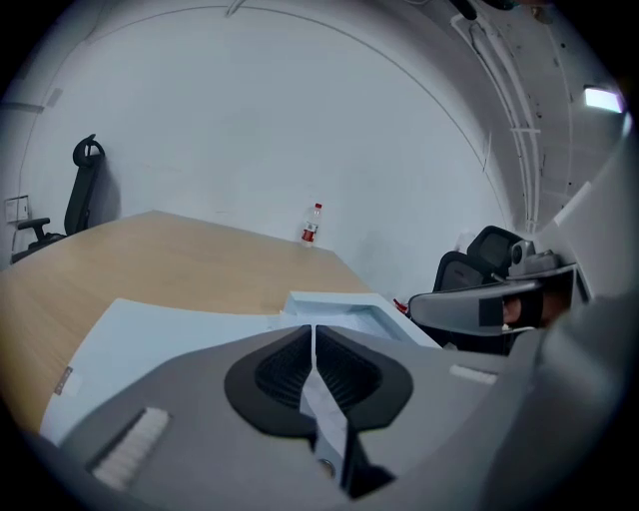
If you measured straight from the folder at pixel 191,322 to the point at 347,188 with a ruler, what would you get in cm?

82.8 cm

Depth reading at the point at 245,332 in cm?

20.4 cm

Which one is less deep in the scene, the point at 389,286 or the point at 269,128?

the point at 269,128

Nearer to camera: the folder at pixel 191,322, or the point at 222,218?

the folder at pixel 191,322

please estimate depth for the point at 347,188
Report lengths in cm.

76.8 cm

Checking: how far is the point at 367,248 from my camera right now in cm?

93.7 cm

Checking: how far is the point at 410,185 from my camera right now in cm?

86.3 cm

